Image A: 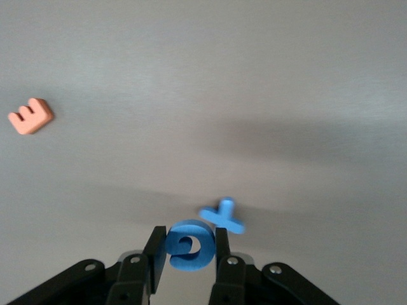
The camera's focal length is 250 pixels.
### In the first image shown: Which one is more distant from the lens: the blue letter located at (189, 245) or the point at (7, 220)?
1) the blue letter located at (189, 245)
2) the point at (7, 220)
2

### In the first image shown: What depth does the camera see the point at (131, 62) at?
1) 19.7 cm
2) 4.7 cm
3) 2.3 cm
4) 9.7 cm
1

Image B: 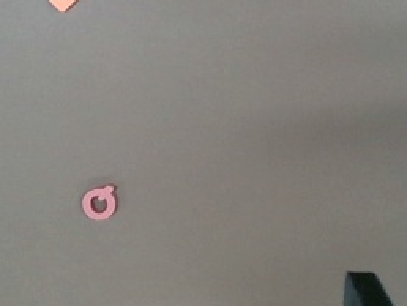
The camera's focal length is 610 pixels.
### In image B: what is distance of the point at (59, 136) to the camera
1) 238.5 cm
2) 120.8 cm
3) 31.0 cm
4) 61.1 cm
4

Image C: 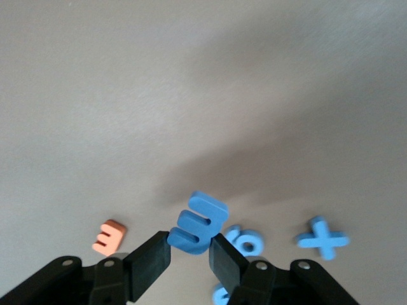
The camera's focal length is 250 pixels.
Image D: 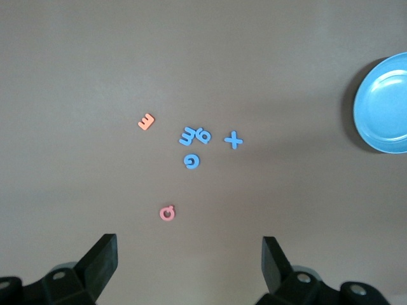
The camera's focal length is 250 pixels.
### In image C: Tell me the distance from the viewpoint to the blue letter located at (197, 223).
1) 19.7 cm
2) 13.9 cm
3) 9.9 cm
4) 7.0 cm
2

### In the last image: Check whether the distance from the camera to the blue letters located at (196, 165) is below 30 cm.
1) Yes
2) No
2

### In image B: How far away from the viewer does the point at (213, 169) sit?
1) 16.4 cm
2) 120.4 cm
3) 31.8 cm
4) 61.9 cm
4

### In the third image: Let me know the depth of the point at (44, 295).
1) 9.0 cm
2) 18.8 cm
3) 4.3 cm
1

